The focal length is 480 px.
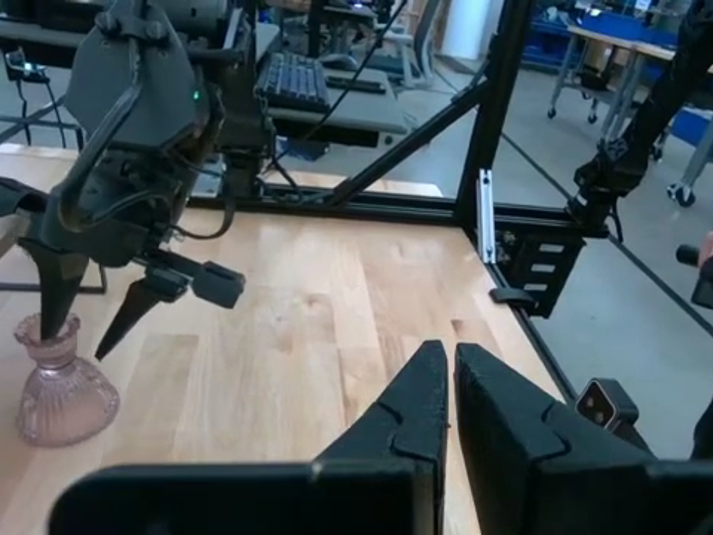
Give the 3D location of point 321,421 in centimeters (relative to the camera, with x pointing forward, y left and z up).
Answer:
(42.7, 3.0, -13.6)

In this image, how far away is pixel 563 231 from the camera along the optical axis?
82.8 centimetres

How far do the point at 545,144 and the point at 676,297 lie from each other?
223.5cm

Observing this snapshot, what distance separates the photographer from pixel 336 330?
0.536 meters

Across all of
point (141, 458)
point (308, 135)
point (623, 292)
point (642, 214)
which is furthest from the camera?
point (642, 214)

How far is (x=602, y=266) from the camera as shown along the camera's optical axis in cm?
269.2

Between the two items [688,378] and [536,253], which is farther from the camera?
[688,378]

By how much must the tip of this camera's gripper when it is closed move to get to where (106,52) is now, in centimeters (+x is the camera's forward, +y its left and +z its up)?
(17.0, 15.8, 13.8)

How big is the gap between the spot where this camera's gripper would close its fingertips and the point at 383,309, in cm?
47.2

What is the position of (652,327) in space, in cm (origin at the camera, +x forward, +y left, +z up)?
(220.9, -144.7, -29.4)

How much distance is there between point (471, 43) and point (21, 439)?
5.288 m

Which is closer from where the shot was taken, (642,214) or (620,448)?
(620,448)

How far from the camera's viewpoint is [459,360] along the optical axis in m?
0.096

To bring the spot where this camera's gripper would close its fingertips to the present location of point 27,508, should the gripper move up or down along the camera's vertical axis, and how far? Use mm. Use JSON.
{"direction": "down", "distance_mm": 141}

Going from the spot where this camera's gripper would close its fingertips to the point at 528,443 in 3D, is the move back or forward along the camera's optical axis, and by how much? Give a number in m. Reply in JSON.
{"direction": "back", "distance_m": 0.047}

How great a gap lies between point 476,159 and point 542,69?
5.453 metres

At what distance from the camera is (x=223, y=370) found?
1.525ft

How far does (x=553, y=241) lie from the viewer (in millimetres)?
834

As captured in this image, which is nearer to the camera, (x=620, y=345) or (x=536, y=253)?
(x=536, y=253)

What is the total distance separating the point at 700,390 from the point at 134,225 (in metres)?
2.270

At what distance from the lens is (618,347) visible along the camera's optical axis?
205.5cm

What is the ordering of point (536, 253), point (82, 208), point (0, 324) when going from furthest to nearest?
point (536, 253), point (0, 324), point (82, 208)

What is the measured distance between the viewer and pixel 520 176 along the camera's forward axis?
3496 mm

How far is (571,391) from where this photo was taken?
1.622 ft

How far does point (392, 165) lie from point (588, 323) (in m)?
1.822

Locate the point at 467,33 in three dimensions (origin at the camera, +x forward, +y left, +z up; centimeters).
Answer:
(480.8, -113.0, 238.0)

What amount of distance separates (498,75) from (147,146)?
1.802 feet
